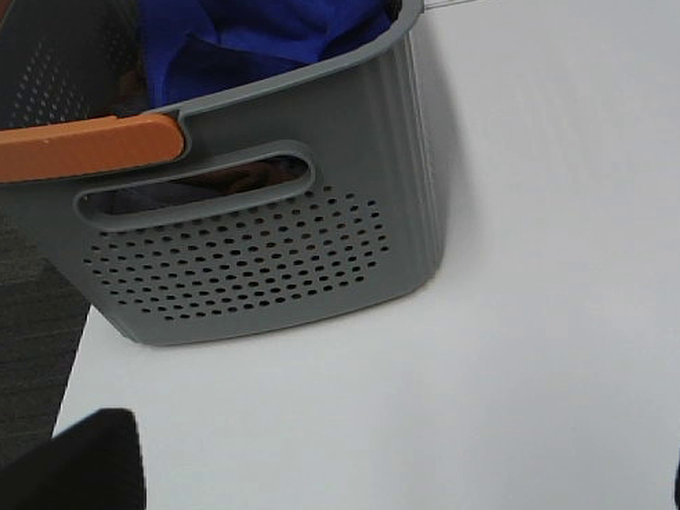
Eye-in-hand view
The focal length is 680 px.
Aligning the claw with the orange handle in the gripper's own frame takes 15.0 cm left and 1.7 cm up.
